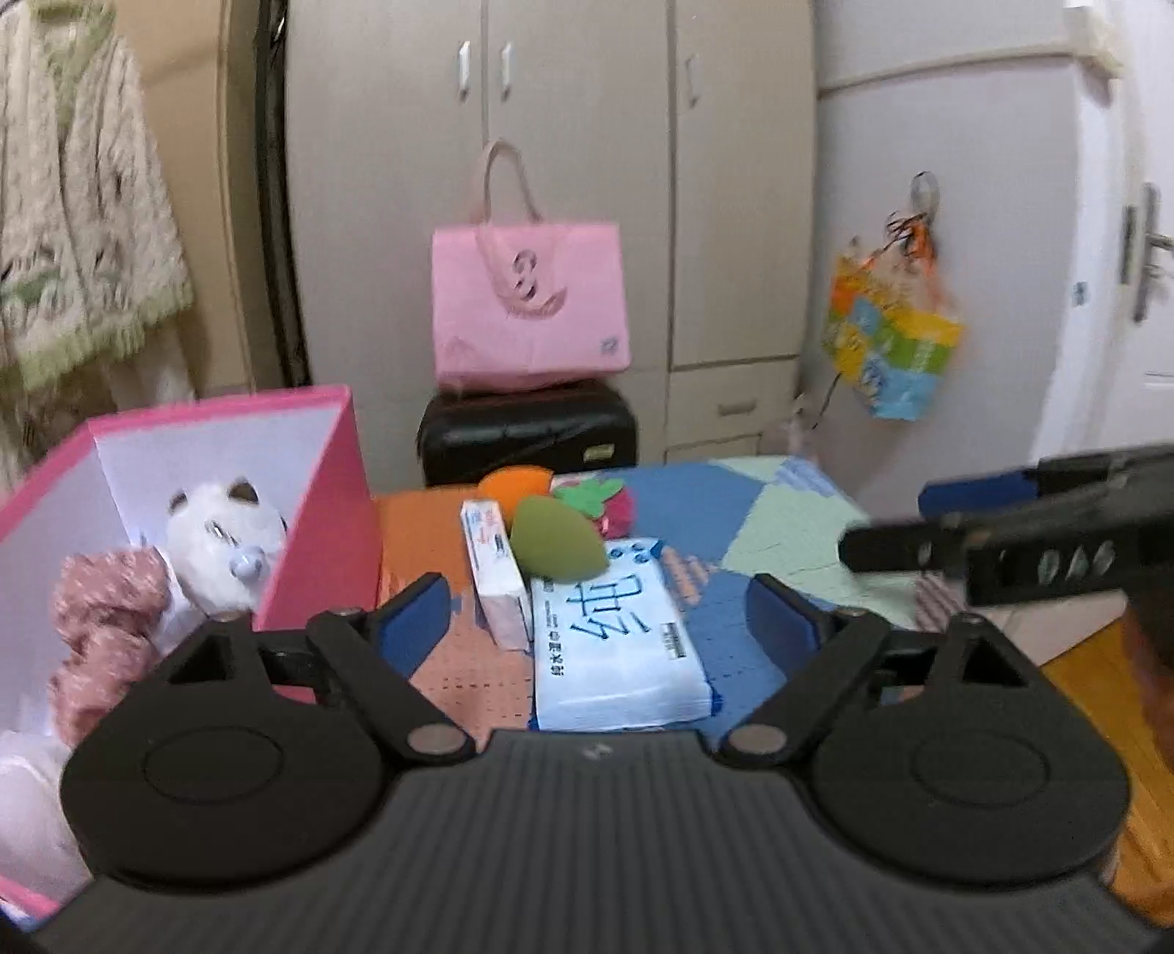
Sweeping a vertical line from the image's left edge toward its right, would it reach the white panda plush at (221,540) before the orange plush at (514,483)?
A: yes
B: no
A
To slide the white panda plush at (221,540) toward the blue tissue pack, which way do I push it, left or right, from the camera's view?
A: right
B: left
A
